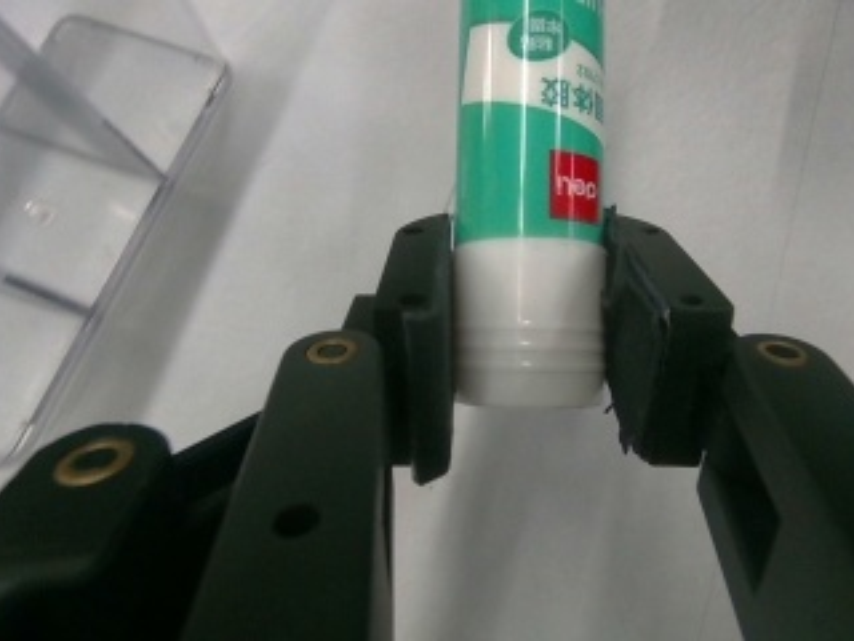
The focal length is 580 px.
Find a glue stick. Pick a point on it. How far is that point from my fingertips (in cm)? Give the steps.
Where the fingertips would meet: at (511, 295), depth ~ 10.8 cm
Glue stick: at (532, 161), depth ~ 8.1 cm
Forward = object depth - fingertip depth = 8.1 - 10.8 = -2.7 cm
Right of the fingertips ~ 0.2 cm
Down from the fingertips ~ -1.8 cm
Distance = sqrt(forward**2 + right**2 + down**2) = sqrt((-2.7)**2 + 0.2**2 + (-1.8)**2) = 3.3 cm
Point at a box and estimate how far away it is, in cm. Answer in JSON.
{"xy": [28, 241], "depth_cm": 15.8}
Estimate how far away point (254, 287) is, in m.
0.15
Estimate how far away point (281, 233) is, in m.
0.16
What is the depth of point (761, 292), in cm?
15.5
